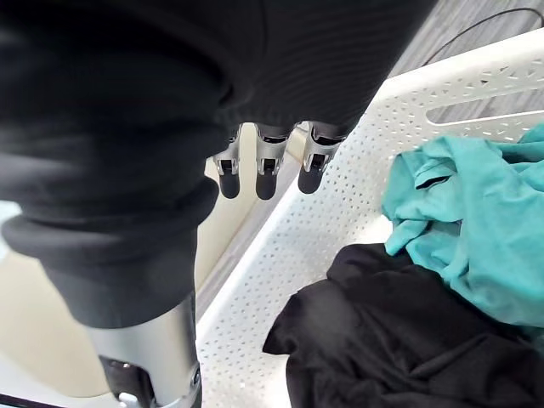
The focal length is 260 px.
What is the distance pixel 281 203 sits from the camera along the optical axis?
0.258 metres

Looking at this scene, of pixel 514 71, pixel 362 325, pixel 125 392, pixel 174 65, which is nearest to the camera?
pixel 174 65

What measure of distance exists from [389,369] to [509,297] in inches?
3.63

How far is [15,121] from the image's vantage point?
3.9cm

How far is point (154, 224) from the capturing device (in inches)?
2.10

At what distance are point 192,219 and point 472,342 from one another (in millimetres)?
225

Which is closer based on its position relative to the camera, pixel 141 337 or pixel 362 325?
pixel 141 337

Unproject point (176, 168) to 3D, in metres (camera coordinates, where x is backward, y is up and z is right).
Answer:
(-0.053, 0.009, -0.018)

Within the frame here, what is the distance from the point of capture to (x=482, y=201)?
174 millimetres

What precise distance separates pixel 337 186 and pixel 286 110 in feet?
0.665

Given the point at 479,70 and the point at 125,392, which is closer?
the point at 125,392

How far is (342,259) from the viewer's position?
282 mm

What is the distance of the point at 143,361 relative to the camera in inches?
2.50

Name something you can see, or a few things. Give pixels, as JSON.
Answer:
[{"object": "teal garment", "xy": [475, 230]}]

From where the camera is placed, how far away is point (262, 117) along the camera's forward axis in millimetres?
75

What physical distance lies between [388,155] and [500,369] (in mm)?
203

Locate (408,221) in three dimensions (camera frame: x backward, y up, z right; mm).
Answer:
(-259, -8, 144)

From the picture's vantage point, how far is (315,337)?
22.2 cm
